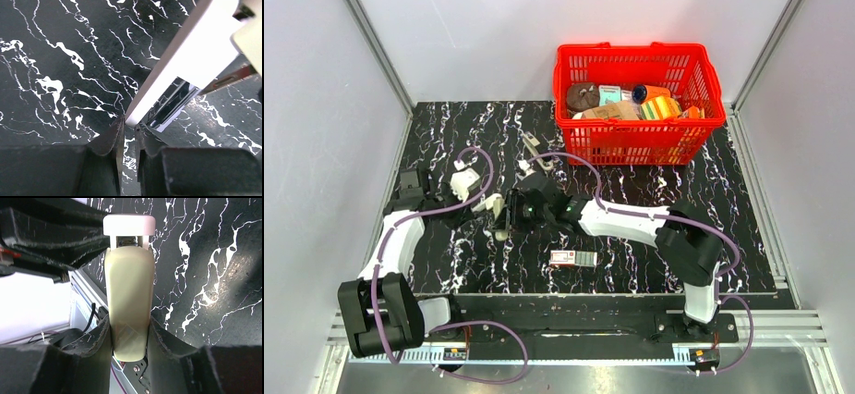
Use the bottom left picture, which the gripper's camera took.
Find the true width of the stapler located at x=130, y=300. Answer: 3 cm
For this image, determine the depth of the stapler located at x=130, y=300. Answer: 10 cm
